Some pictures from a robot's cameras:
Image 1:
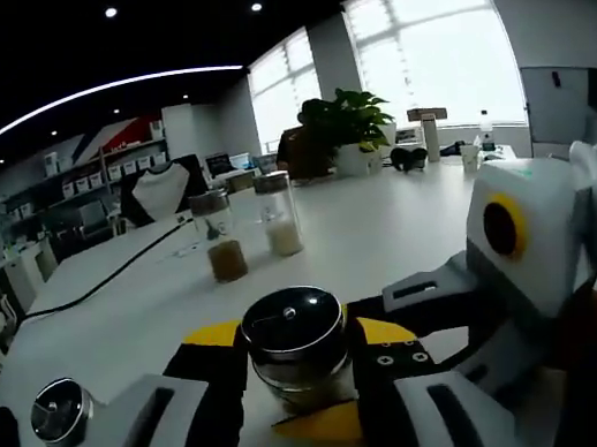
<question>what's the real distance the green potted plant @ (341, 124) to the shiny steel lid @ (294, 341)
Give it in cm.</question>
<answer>91.6</answer>
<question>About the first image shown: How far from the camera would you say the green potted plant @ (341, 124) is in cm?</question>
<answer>88.6</answer>
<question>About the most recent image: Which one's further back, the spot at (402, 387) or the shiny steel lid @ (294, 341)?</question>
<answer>shiny steel lid @ (294, 341)</answer>
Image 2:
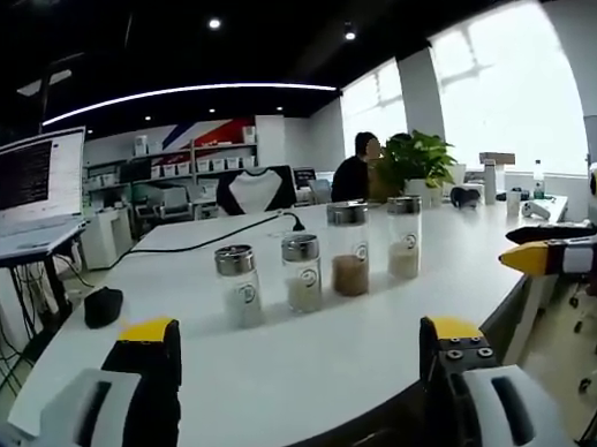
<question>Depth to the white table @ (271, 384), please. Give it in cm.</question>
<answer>17.0</answer>
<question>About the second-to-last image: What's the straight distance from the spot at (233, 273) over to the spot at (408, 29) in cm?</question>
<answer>272.5</answer>
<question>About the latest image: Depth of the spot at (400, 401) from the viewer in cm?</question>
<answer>13.9</answer>
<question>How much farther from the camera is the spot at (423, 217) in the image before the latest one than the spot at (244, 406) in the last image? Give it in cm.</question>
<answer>24.9</answer>
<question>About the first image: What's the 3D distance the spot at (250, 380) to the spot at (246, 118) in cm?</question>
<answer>478.3</answer>
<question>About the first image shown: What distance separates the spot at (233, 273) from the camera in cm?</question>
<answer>32.1</answer>
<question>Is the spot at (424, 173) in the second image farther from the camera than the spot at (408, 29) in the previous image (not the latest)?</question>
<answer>no</answer>
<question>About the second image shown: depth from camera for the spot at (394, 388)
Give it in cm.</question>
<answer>14.7</answer>
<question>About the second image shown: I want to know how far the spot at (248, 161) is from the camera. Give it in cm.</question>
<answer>514.2</answer>
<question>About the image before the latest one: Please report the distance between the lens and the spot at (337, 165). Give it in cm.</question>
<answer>97.2</answer>
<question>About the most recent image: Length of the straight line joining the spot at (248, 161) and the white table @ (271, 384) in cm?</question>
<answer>530.0</answer>
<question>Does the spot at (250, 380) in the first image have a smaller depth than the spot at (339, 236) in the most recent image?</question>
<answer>yes</answer>
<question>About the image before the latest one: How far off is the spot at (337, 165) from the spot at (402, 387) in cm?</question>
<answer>97.3</answer>
